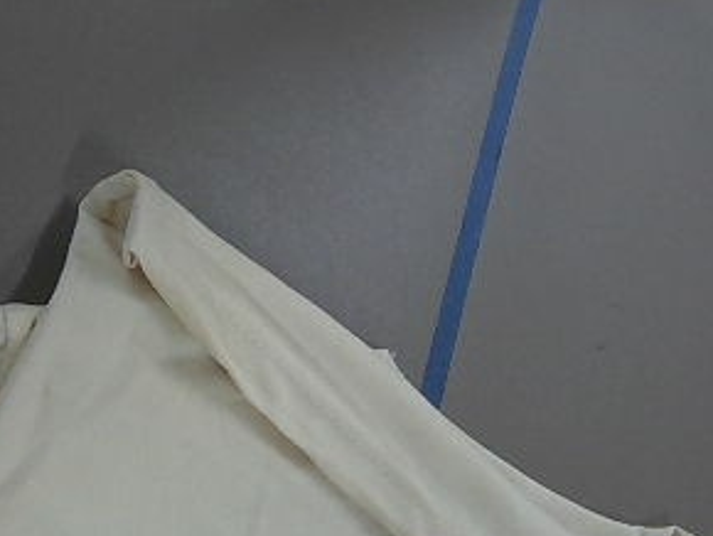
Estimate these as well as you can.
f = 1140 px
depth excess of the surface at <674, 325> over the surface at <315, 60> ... 77 mm
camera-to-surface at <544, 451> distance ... 437 mm
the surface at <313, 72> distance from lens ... 412 mm
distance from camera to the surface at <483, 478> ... 412 mm
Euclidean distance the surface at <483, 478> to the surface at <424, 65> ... 158 mm
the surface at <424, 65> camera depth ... 443 mm
